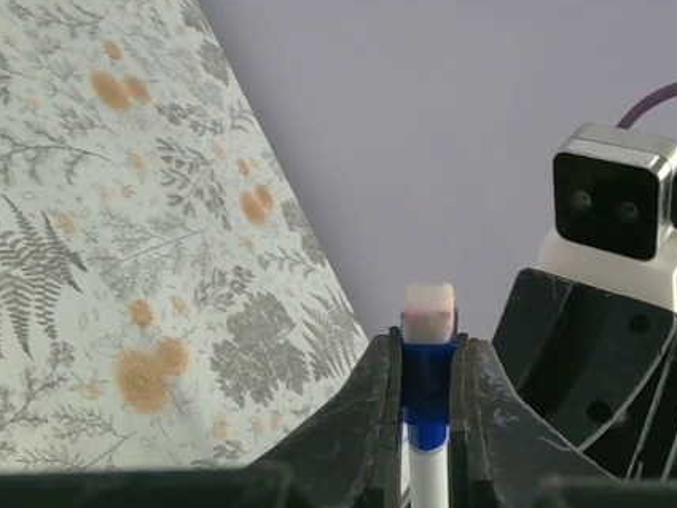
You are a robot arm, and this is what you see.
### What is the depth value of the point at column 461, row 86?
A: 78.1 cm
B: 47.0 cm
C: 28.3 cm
A

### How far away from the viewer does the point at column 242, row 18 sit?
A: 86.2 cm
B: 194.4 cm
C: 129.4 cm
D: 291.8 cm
A

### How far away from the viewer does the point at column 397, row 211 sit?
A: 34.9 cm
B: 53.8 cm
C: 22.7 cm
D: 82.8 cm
D

